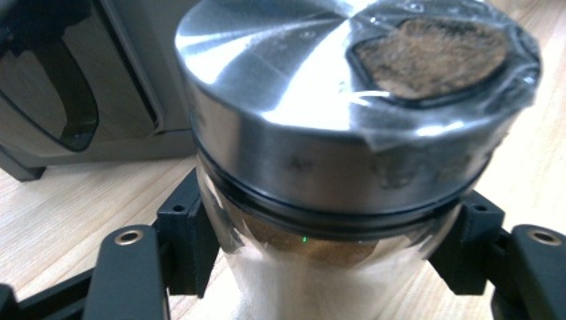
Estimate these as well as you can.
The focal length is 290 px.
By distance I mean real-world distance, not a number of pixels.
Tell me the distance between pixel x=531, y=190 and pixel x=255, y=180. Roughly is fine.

They're about 7 in apart.

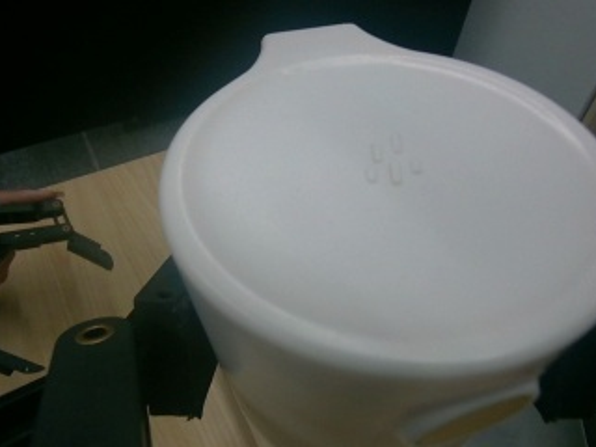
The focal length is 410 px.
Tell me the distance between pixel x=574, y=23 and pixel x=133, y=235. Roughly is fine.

They're about 57 in apart.

